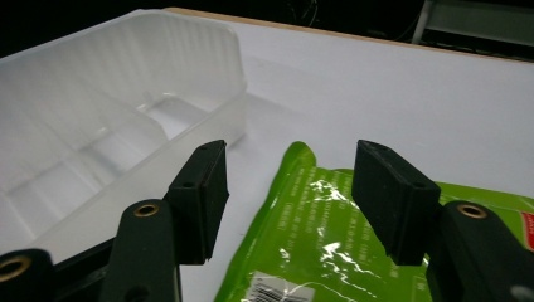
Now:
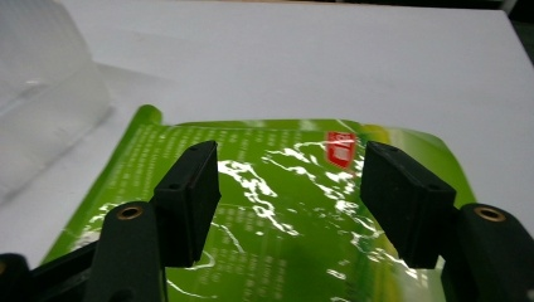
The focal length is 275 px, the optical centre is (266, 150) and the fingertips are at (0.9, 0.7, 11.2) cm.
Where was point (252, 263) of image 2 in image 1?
out of view
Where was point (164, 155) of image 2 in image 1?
[339, 205]
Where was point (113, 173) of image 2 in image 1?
[280, 212]
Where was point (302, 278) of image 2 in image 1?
out of view
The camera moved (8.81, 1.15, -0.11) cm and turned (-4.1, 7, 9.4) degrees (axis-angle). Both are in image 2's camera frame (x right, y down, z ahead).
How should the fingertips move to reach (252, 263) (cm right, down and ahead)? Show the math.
Same point in image 1: out of view, so can't triangulate
Depth by eye ≈ 13.2 cm
Right of the camera = (x - centre x) × depth / focal length = (252 - 266) × 13.2 / 275 = -0.7 cm
Down from the camera = (y - centre y) × depth / focal length = (263 - 150) × 13.2 / 275 = 5.4 cm
Offset = (right, down, depth) - fingertips = (-0.7, 5.4, 13.2) - (0.9, 0.7, 11.2) = (-1.6, 4.7, 2.0) cm
Between the fingers? no
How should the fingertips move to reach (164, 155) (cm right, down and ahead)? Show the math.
Same point in image 1: (339, 205)
Lens distortion: small
With the camera's turn undone = (339, 205) rotated by (4.1, -7, -9.4) degrees = (310, 174)
Shift in x = 310 - 164 = 146 px
Pixels from centre = 310 - 266 = 44 px
Depth = (focal length × move right - pixels from centre × move ahead) / shift = (275 × 8.81 - 44 × (-0.11)) / 146 = (2422.75 - (-4.84)) / 146 = 2427.59 / 146 = 16.6 cm
Right of the camera = (x - centre x) × depth / focal length = (164 - 266) × 16.6 / 275 = -6.2 cm
Down from the camera = (y - centre y) × depth / focal length = (155 - 150) × 16.6 / 275 = 0.3 cm
Offset = (right, down, depth) - fingertips = (-6.2, 0.3, 16.6) - (0.9, 0.7, 11.2) = (-7.1, -0.4, 5.4) cm
Between the fingers? no
